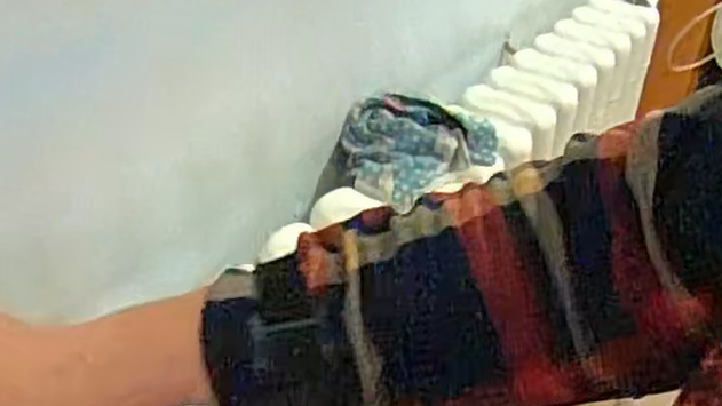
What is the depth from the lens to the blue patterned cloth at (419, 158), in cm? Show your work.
Edges: (337, 151), (500, 151)
Physical size across the view ≈ 13.7 cm
Apparent size = 500 - 337 = 163 px
Focal length ≈ 830 px
Distance from the camera = focal length * physical size / apparent size = 830 * 13.7 / 163 = 69.8 cm
